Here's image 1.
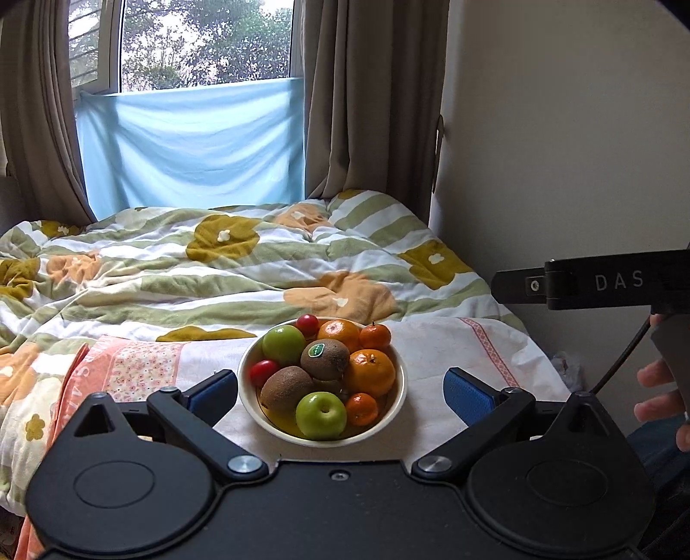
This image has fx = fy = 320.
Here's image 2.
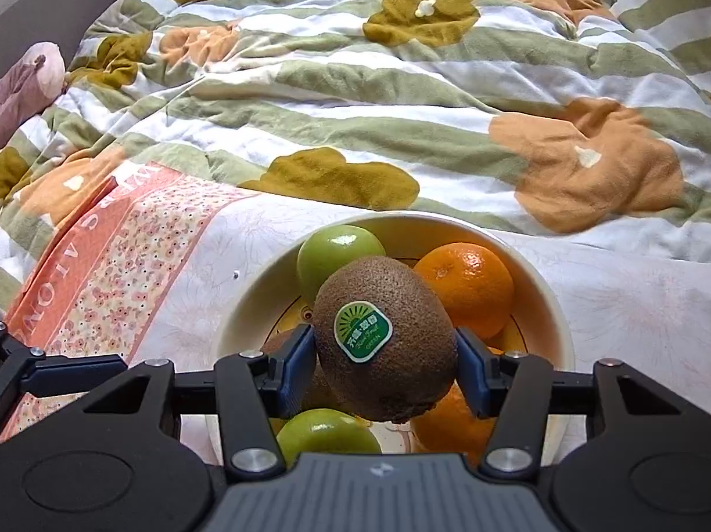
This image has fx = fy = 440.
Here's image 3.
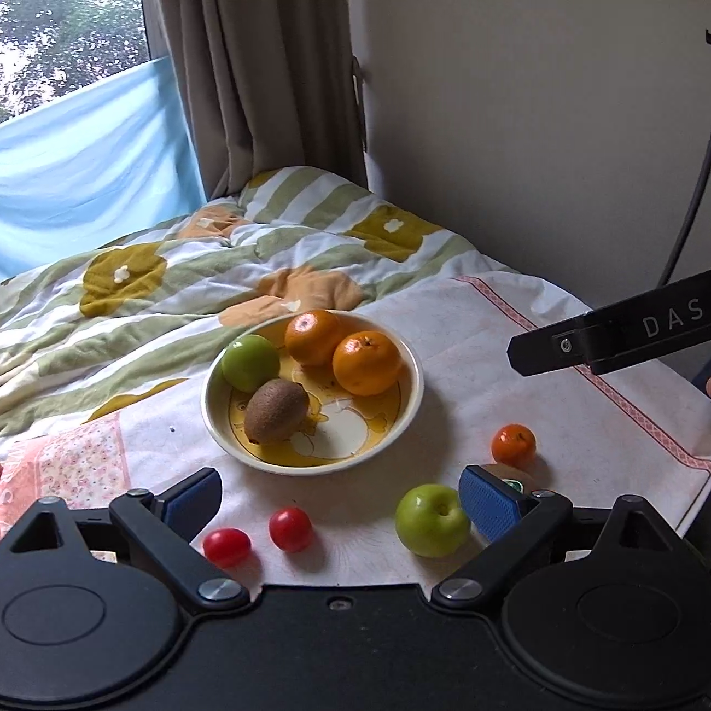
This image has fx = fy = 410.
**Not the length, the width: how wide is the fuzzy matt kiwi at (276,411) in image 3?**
2.5 inches

